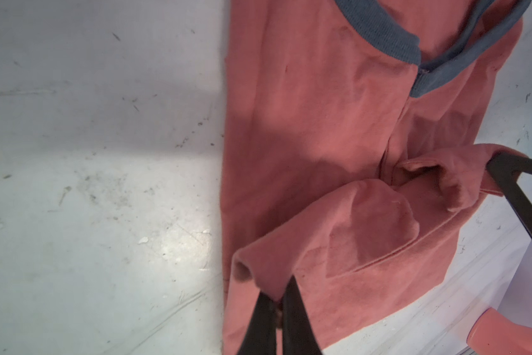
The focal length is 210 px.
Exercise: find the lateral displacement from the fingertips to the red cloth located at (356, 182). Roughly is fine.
right 0.05 m
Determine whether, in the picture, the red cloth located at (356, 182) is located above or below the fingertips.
above
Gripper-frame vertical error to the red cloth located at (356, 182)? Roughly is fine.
up 0.01 m
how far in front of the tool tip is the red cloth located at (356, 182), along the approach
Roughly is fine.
0.07 m
